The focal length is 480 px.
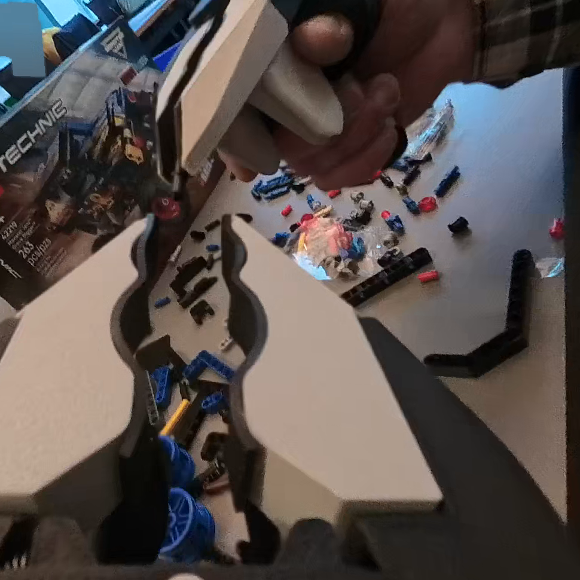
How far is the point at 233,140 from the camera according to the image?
0.631ft

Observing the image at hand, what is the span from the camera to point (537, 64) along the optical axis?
283 millimetres

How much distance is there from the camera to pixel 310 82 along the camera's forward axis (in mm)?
184

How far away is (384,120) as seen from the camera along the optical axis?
0.23m

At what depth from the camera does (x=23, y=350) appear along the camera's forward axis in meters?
0.08

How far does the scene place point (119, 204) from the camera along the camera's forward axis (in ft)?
1.35

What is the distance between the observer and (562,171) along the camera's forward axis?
0.31 meters

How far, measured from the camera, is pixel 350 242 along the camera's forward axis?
1.108 feet
